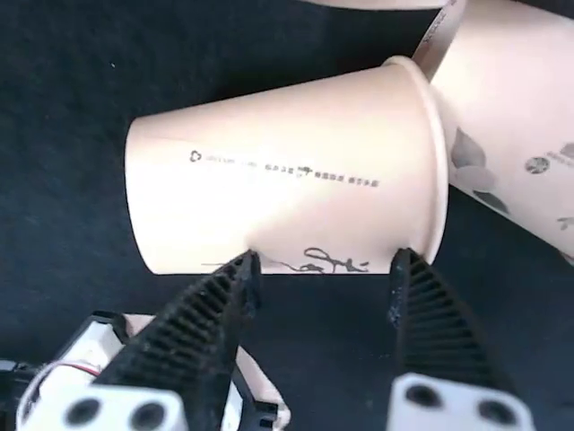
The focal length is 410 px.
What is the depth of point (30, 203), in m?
0.188
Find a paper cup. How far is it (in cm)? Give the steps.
Location: (319, 175)
Opposite edges: (132, 227), (445, 152)
Size in the image = √((445 - 132)² + (227 - 152)²) = 322 px
Actual size ≈ 10.3 cm
Distance = focal length · actual size / size in the image = 410 · 10.3 / 322 = 13.1 cm
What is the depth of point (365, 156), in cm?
12.2
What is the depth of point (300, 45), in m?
0.157
